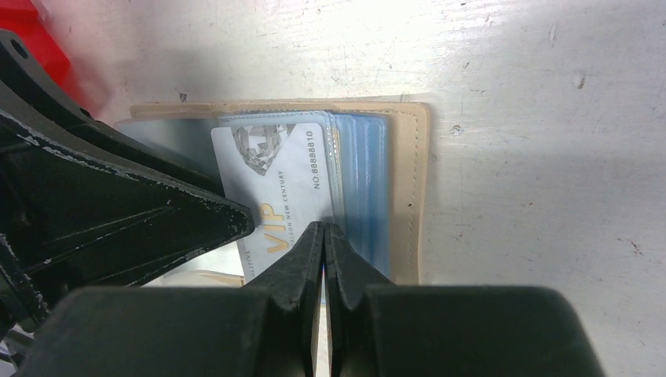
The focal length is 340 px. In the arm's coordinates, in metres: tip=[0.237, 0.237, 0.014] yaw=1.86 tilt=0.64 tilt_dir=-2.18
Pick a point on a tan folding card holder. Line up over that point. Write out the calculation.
Tan folding card holder: pixel (408, 115)
Going straight down, the gripper lands at: (333, 219)
Offset right in the image ≈ 0.030 m
Offset up in the image ≈ 0.051 m
Image right, in the arm's axes = (cos(yaw), sin(yaw)) = (cos(1.86), sin(1.86)) = (-0.285, 0.958)
Image up, in the arm's axes = (-sin(yaw), cos(yaw)) = (-0.958, -0.285)
Move = offset right × image right + offset up × image up = 0.030 × (-0.285, 0.958) + 0.051 × (-0.958, -0.285) = (-0.057, 0.014) m
New position = tip + move = (0.237, 0.237) + (-0.057, 0.014) = (0.180, 0.251) m
Distance to move = √((-0.057)² + 0.014²) = 0.059 m
Lined up before moving (within 0.02 m)? 0.059 ≥ 0.02, so no
